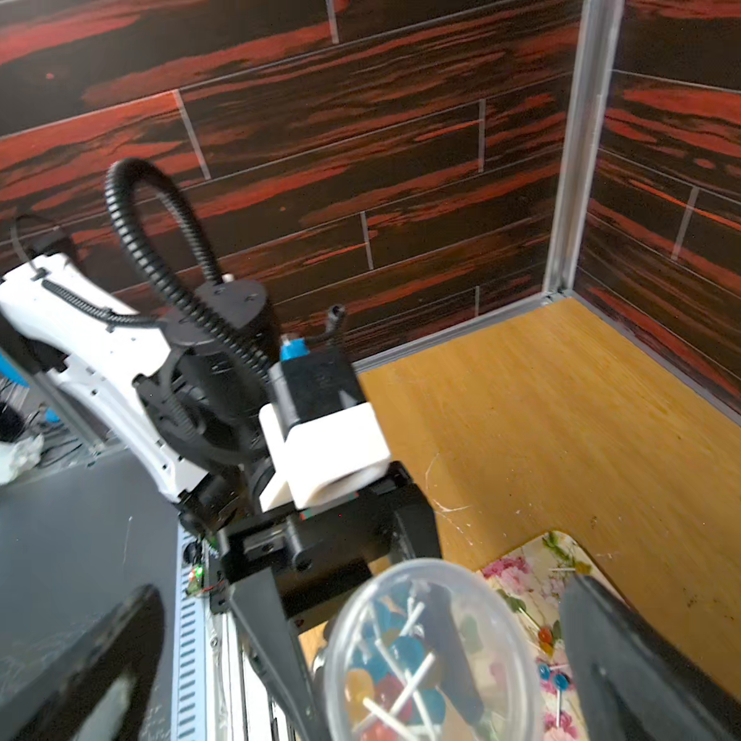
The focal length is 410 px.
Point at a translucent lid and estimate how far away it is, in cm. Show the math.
Pixel: (477, 696)
Edge pixels: (325, 649), (530, 649)
Size in pixels = 530 - 325 = 205 px
True size ≈ 5.2 cm
Distance from the camera = focal length × true size / size in pixels = 410 × 5.2 / 205 = 10.4 cm
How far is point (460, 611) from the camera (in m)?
0.115
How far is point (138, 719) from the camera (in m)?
0.089
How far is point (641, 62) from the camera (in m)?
0.600
